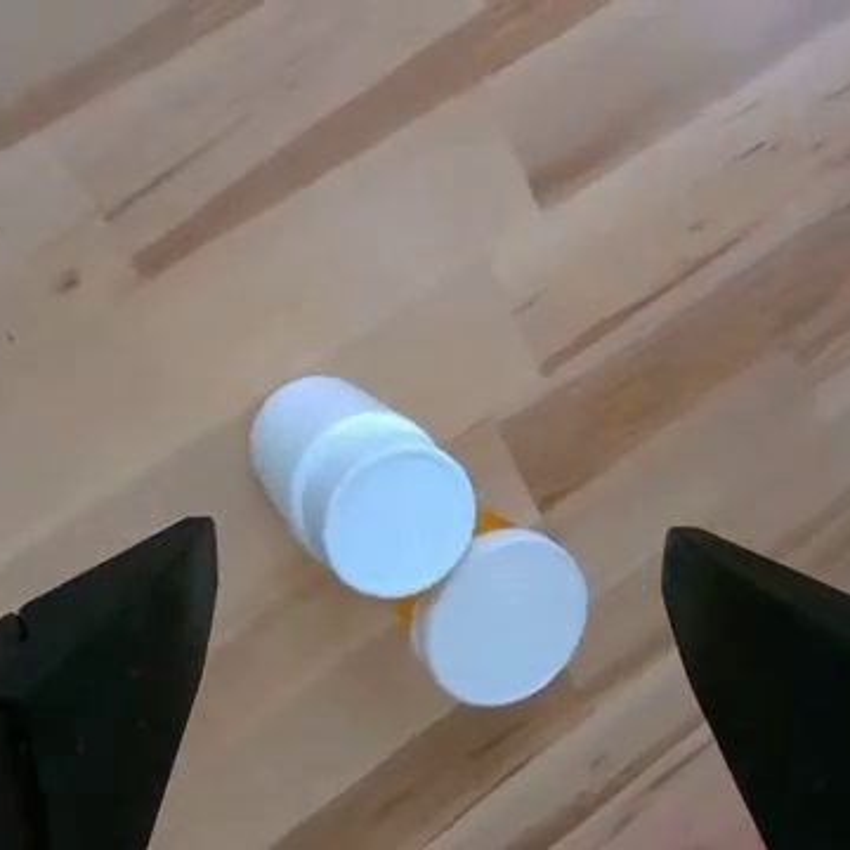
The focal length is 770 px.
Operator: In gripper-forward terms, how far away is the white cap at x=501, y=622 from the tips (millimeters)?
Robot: 64 millimeters
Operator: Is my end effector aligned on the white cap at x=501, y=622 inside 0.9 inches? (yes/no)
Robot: no
